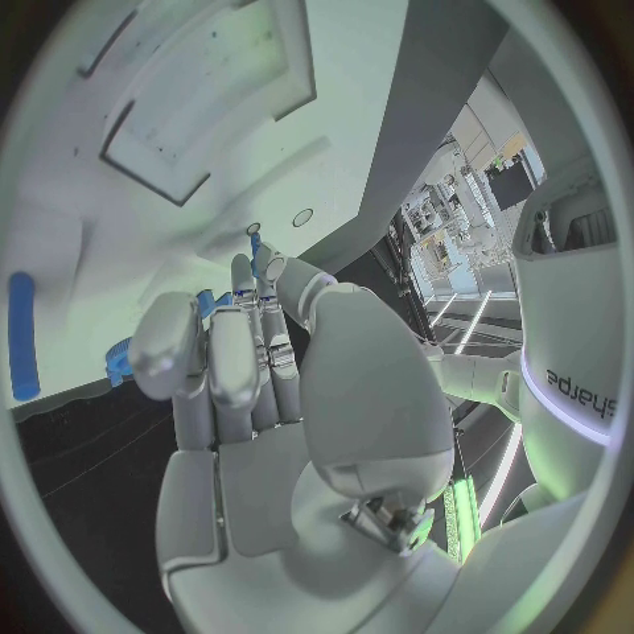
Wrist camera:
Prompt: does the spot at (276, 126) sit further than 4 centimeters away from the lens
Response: yep

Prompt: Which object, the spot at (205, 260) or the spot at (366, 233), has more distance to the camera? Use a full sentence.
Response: From the camera's viewpoint, the farther of the spot at (205, 260) and the spot at (366, 233) is the spot at (366, 233).

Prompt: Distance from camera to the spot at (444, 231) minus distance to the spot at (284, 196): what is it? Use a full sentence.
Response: The depth of the spot at (444, 231) exceeds that of the spot at (284, 196) by 243.6 centimeters.

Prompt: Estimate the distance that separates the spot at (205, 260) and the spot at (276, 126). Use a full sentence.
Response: The straight-line distance between the spot at (205, 260) and the spot at (276, 126) is 9.8 centimeters.

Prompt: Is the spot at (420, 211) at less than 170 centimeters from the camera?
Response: nope

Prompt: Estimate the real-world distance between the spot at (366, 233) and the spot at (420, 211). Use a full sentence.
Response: The vector from the spot at (366, 233) to the spot at (420, 211) has a length of 344.6 centimeters.

